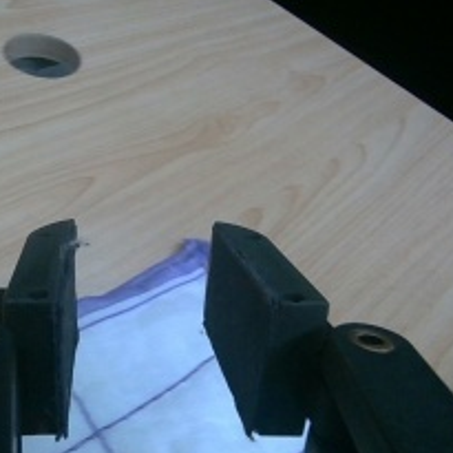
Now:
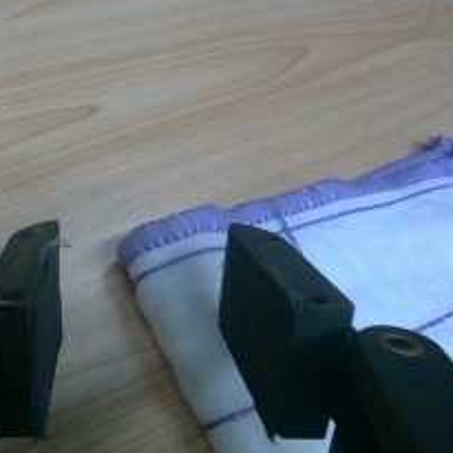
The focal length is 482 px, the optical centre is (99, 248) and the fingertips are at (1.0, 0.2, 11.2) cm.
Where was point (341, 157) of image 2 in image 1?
[112, 269]
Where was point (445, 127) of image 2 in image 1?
[203, 225]
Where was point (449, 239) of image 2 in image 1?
[173, 330]
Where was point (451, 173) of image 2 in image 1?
[190, 271]
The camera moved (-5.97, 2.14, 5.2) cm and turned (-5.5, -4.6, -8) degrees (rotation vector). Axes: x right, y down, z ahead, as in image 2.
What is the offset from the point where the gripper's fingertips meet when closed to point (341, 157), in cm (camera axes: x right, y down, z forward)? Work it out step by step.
Same point in image 1: (112, 269)
Lens distortion: small
Without the rotation = (112, 269) rotated by (5.5, 4.6, 8) degrees = (151, 227)
Shift in x = 151 − 341 = -190 px
Pixels from centre = 151 − 99 = 52 px
Depth = (focal length × move right − pixels from centre × move ahead) ÷ shift = (482 × (-5.97) − 52 × 5.2) ÷ (-190) = (-2877.54 − 270.4) ÷ (-190) = -3147.94 ÷ (-190) = 16.6 cm
Right of the camera = (x − centre x) × depth ÷ focal length = (341 − 99) × 16.6 ÷ 482 = 8.3 cm
Down from the camera = (y − centre y) × depth ÷ focal length = (157 − 248) × 16.6 ÷ 482 = -3.1 cm
From the fingertips = (right, down, depth) − fingertips = (8.3, -3.1, 16.6) − (1.0, 0.2, 11.2) = (7.3, -3.3, 5.4) cm
If I closed now, would that point be between the fingertips? no
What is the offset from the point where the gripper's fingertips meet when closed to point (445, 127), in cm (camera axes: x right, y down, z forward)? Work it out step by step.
Same point in image 1: (203, 225)
Lens distortion: small
Without the rotation = (203, 225) rotated by (5.5, 4.6, 8) degrees = (251, 195)
Shift in x = 251 − 445 = -194 px
Pixels from centre = 251 − 99 = 152 px
Depth = (focal length × move right − pixels from centre × move ahead) ÷ shift = (482 × (-5.97) − 152 × 5.2) ÷ (-194) = (-2877.54 − 790.4) ÷ (-194) = -3667.94 ÷ (-194) = 18.9 cm
Right of the camera = (x − centre x) × depth ÷ focal length = (445 − 99) × 18.9 ÷ 482 = 13.6 cm
Down from the camera = (y − centre y) × depth ÷ focal length = (127 − 248) × 18.9 ÷ 482 = -4.7 cm
From the fingertips = (right, down, depth) − fingertips = (13.6, -4.7, 18.9) − (1.0, 0.2, 11.2) = (12.6, -4.9, 7.7) cm
If I closed now, would that point be between the fingertips? no
